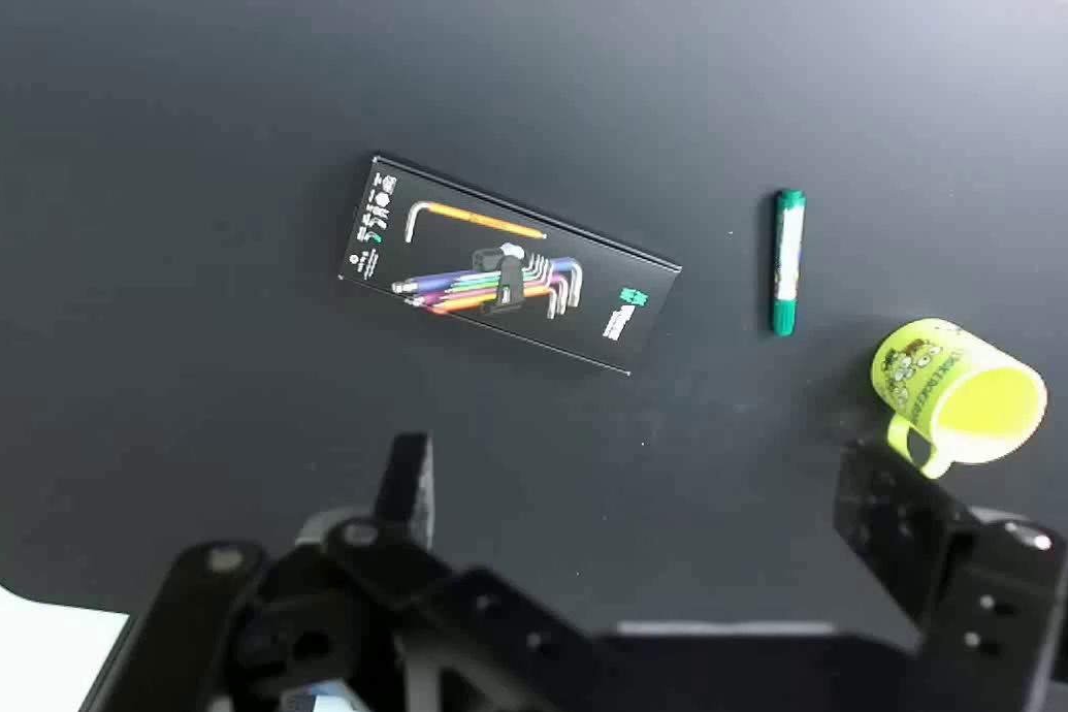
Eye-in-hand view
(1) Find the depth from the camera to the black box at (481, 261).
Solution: approximately 57cm
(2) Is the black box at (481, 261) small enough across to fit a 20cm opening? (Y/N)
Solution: Y
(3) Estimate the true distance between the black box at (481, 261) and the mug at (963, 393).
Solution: approximately 40cm
